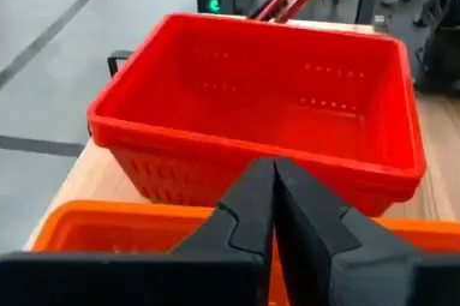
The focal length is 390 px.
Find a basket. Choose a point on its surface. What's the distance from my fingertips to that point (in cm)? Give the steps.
Where the fingertips would meet: at (278, 177), depth ≈ 11.0 cm
Basket: at (236, 89), depth ≈ 28.9 cm
Ahead = object depth − fingertip depth = 28.9 − 11.0 = 17.9 cm
Right of the fingertips ≈ -1.5 cm
Down from the fingertips ≈ -3.4 cm
Total distance = √(ahead² + right² + down²) = √(17.9² + (-1.5)² + (-3.4)²) = 18.3 cm
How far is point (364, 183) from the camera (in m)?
0.163
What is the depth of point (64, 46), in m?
2.296
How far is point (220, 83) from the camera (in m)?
0.288
